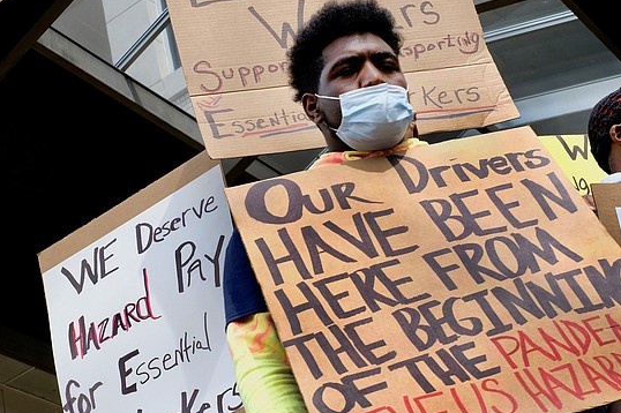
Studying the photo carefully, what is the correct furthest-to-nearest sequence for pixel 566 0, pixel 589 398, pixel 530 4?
pixel 530 4, pixel 566 0, pixel 589 398

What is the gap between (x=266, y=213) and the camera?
219 centimetres

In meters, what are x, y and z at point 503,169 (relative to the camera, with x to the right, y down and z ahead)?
(0.33, -0.06, 2.31)

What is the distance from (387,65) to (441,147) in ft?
0.72

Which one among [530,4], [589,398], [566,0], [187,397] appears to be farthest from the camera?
[530,4]

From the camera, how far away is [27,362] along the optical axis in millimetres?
7285

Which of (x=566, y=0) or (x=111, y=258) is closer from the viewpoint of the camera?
(x=111, y=258)

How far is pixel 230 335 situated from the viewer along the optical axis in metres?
2.13

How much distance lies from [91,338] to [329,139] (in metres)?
0.72

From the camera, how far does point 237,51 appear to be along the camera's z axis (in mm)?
2806

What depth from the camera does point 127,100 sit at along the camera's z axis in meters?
6.10

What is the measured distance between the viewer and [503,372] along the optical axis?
195 centimetres

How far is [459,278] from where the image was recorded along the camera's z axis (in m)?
2.10

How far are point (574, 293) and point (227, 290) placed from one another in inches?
21.5

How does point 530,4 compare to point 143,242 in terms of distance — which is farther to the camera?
point 530,4

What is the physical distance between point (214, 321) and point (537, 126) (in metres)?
5.01

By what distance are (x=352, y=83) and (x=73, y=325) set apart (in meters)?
0.86

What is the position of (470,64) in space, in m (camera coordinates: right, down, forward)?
(0.34, -0.30, 2.91)

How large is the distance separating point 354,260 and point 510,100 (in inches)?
34.9

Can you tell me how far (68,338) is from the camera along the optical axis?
2867 mm

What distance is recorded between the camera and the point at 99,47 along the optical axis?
20.2ft

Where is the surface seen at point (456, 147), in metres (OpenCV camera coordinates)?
(0.25, -0.10, 2.34)
